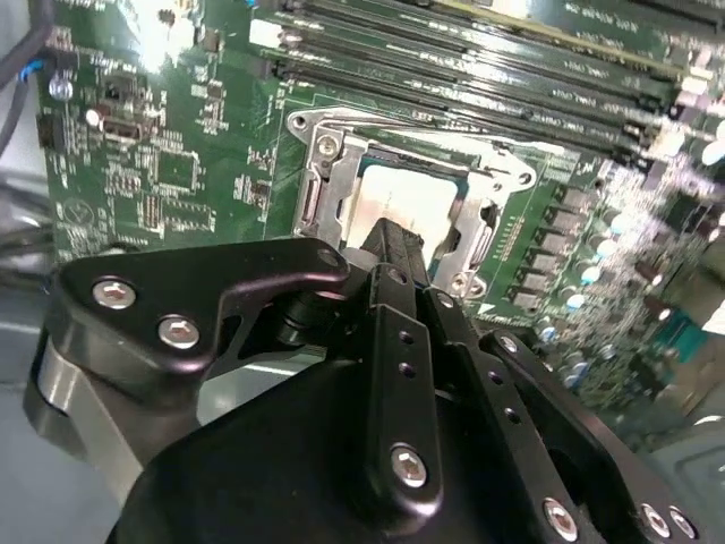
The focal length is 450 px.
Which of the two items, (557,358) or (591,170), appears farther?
(557,358)

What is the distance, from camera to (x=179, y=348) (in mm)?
69

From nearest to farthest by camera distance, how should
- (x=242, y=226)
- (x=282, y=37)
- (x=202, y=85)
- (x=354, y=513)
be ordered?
(x=354, y=513), (x=282, y=37), (x=202, y=85), (x=242, y=226)

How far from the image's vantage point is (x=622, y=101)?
170mm

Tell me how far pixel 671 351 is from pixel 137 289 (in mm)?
256

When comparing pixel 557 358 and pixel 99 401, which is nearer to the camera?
pixel 99 401

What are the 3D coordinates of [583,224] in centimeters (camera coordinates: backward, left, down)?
(-19.9, -10.0, -1.9)

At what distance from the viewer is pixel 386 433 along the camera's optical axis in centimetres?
6.7

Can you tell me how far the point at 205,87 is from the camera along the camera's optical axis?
16.7 centimetres

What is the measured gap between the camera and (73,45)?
159 mm

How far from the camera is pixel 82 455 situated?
0.254ft

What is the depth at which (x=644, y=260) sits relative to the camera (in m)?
0.209

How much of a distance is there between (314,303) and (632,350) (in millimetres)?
207

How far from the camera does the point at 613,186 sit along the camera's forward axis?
0.190 metres

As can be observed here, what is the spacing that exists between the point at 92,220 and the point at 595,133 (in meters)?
0.213

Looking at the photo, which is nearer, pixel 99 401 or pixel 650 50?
pixel 99 401

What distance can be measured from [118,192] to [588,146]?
19.4 centimetres

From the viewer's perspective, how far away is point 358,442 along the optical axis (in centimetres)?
6.8

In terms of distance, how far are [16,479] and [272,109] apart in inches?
6.34

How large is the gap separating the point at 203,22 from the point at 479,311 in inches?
6.69

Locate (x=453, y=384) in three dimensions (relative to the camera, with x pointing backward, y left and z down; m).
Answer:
(-0.100, -0.021, 0.026)

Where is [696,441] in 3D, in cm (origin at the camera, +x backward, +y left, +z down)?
(-19.8, -15.0, 7.7)

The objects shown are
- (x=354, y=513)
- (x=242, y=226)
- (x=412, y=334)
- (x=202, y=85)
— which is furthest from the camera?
(x=242, y=226)
